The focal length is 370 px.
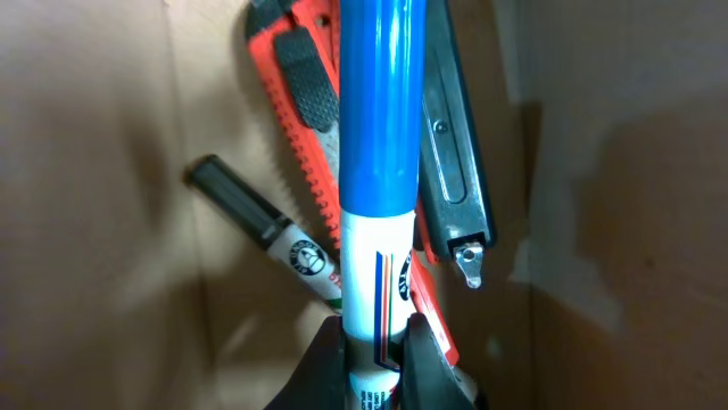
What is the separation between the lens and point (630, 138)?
0.09 m

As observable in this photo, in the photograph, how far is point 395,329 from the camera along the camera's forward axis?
76 mm

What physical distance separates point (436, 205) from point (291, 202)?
0.198 feet

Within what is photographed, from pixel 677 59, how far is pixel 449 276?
3.80 inches

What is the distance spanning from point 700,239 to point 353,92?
72 mm

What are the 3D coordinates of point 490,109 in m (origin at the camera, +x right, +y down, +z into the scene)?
(0.047, -0.036, 0.139)

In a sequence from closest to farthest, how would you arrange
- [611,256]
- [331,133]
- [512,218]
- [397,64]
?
[397,64] < [611,256] < [331,133] < [512,218]

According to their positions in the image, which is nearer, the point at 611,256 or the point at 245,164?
the point at 611,256

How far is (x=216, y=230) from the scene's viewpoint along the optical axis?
0.14m

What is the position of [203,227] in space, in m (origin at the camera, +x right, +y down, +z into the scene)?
(-0.065, 0.008, 0.145)

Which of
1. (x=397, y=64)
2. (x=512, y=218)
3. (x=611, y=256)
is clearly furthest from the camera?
(x=512, y=218)

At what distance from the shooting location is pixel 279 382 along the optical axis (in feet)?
0.50

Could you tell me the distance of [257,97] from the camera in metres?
0.14

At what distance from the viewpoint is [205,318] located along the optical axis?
5.87 inches

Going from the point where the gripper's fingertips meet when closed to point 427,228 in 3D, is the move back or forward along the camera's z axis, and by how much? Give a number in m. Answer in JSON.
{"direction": "forward", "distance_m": 0.019}

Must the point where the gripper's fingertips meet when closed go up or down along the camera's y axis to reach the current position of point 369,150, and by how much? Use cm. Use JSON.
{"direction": "up", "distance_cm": 4.3}

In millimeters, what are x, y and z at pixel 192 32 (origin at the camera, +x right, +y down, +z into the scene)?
(-66, -66, 139)

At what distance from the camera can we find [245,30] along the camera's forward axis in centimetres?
13.1

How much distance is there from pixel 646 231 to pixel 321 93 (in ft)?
0.31

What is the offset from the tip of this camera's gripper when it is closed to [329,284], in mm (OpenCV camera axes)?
(-13, -5, 40)

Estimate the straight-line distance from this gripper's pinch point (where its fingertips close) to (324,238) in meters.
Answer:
0.06

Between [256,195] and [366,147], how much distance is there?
0.271 feet

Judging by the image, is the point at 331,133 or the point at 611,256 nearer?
the point at 611,256

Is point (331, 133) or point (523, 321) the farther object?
point (523, 321)

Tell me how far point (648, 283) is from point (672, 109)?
39mm

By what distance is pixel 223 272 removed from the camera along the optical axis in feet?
0.48

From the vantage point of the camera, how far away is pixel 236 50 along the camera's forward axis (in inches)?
5.45
